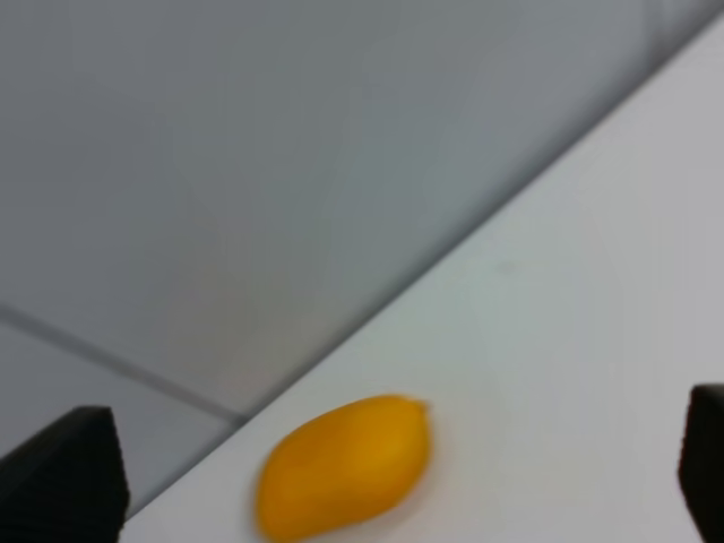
Operator: How far away from the viewer does the spot at [413, 179] sit?
Robot: The spot at [413, 179] sits about 45.3 centimetres away.
Operator: Checking: how far is the spot at [621, 52] from the yellow mango located at [345, 464]?
Robot: It's about 35.2 centimetres.
Operator: The spot at [614, 20] nearer to the lens than the yellow mango located at [345, 464]? (yes/no)
Robot: No.
Operator: What's the distance to the spot at [636, 301] from the camera position?
Robot: I'd say 38.3 centimetres.
Operator: Estimate depth: the spot at [621, 52].
Robot: About 49.2 centimetres from the camera.
Operator: the depth at the spot at [316, 290]?
Robot: It's about 45.3 centimetres away.
Operator: Which has more distance from the camera: the spot at [630, 419] or the spot at [464, 221]?
Robot: The farther one is the spot at [464, 221].
